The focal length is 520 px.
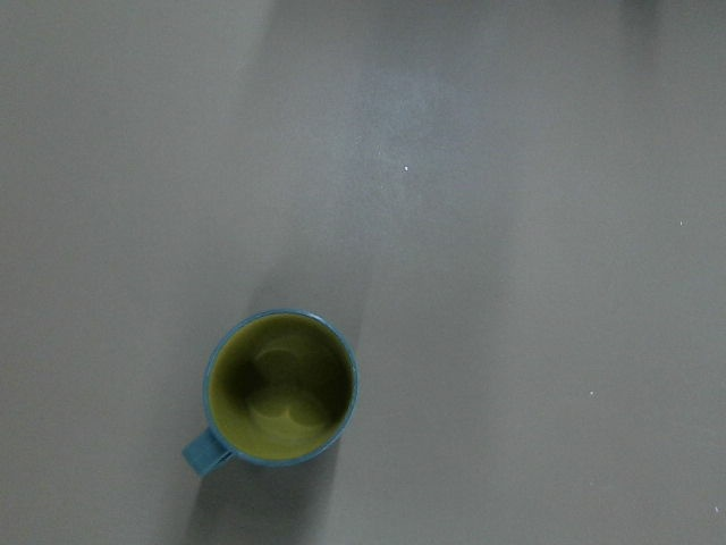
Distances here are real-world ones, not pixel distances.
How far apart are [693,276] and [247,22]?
1.306 ft

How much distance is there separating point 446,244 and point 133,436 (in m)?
0.251

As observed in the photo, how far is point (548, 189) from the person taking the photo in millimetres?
401

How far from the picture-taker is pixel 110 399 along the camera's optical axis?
34.9 cm

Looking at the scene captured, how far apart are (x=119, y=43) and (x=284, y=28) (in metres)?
0.130

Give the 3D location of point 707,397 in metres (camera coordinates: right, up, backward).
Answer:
(0.241, -0.089, -0.367)

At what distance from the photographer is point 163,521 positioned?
33.2 centimetres

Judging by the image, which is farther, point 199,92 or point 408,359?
point 199,92

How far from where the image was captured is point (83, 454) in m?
0.340

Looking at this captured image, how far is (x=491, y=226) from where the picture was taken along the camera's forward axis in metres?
0.391

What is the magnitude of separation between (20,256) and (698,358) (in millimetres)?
487

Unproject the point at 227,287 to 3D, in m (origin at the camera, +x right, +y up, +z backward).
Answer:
(-0.097, -0.012, -0.371)

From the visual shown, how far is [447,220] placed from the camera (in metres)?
0.391

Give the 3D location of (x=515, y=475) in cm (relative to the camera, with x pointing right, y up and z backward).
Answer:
(10.1, -13.6, -34.9)

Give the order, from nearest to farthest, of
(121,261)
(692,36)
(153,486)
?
(153,486) → (121,261) → (692,36)

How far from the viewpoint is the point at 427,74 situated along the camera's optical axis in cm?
42.1

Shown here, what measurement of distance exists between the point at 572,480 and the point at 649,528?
5.8 cm

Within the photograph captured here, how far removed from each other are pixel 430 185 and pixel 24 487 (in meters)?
0.342

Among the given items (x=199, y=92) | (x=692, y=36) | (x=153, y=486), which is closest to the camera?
(x=153, y=486)

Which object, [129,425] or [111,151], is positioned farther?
[111,151]

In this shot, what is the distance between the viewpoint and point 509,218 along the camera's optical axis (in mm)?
394

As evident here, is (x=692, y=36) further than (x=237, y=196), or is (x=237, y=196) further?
(x=692, y=36)

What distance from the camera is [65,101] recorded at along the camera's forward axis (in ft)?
1.315
